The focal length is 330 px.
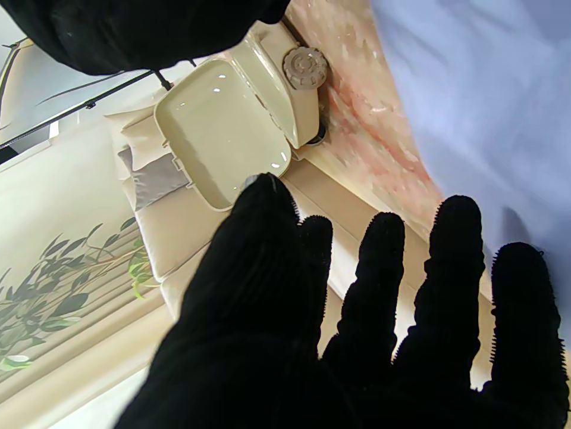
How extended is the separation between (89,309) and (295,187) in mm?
387

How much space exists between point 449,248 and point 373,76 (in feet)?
0.892

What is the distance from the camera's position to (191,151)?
66.2cm

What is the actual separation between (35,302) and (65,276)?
0.057 meters

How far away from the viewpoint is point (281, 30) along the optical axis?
42.8cm

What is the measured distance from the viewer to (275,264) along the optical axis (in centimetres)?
6.9

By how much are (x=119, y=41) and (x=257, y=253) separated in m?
0.095

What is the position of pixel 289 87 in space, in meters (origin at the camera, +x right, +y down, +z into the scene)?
(0.007, -0.163, 0.425)

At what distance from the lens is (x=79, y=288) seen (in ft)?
1.942

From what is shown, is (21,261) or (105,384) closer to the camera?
(105,384)

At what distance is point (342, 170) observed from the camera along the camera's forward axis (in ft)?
1.880

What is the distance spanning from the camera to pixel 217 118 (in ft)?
2.173

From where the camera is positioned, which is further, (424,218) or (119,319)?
(119,319)

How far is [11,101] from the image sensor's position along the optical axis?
1658mm

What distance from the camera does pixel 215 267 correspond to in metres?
0.070

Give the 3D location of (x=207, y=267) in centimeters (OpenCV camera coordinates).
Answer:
(-1.6, 1.1, 7.2)

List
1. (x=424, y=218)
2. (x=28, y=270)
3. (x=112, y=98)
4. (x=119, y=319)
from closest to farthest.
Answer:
1. (x=424, y=218)
2. (x=119, y=319)
3. (x=28, y=270)
4. (x=112, y=98)

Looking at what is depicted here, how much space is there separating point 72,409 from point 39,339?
0.146 m

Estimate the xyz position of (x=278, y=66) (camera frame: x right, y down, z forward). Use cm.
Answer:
(-0.7, -18.8, 42.0)

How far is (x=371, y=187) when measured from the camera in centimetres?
51.3

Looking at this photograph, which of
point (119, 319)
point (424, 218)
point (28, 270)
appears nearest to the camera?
point (424, 218)

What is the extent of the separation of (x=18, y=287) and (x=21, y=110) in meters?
1.300
